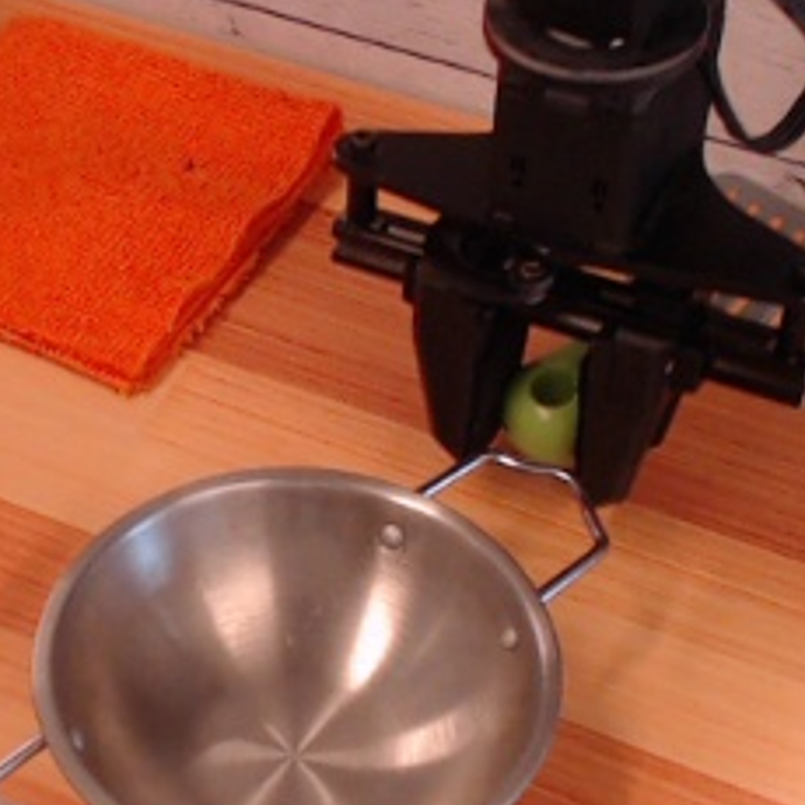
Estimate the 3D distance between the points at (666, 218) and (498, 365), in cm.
5.9
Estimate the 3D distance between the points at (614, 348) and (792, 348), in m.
0.03
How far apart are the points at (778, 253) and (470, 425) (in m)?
0.08
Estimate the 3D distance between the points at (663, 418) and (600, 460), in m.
0.02
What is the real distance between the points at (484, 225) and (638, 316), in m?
0.04
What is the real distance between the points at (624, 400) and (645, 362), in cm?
1.2
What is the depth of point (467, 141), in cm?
42.9
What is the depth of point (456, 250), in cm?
42.7
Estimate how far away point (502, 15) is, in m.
0.38
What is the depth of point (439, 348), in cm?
43.6
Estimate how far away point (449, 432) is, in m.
0.45
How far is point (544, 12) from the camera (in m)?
0.38
